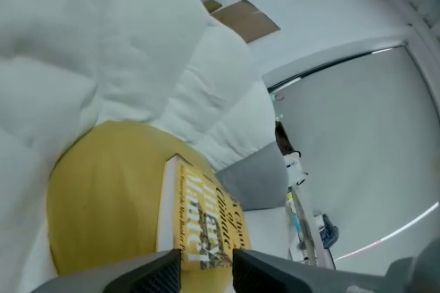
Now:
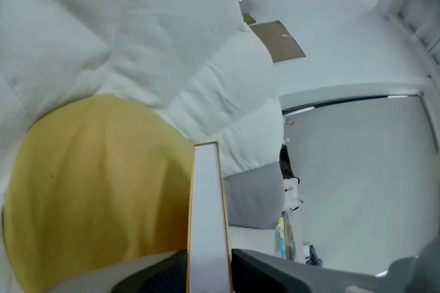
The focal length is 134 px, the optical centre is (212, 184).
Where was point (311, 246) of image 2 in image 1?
[324, 215]
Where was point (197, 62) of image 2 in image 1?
[176, 67]
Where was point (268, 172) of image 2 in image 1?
[267, 154]
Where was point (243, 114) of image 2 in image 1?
[231, 105]
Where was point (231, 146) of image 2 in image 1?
[227, 137]
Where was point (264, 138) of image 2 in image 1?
[256, 121]
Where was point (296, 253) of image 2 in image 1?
[309, 225]
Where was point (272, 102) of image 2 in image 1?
[256, 85]
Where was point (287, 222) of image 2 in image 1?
[296, 197]
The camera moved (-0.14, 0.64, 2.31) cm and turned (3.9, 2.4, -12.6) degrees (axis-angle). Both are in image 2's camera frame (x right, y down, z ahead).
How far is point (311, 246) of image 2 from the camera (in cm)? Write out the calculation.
Same point in image 1: (324, 215)
Lens distortion: too large to triangulate
Depth ≈ 92.7 cm
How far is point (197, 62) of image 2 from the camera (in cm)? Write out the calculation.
Same point in image 1: (176, 67)
Lens distortion: too large to triangulate
Depth ≈ 20.8 cm
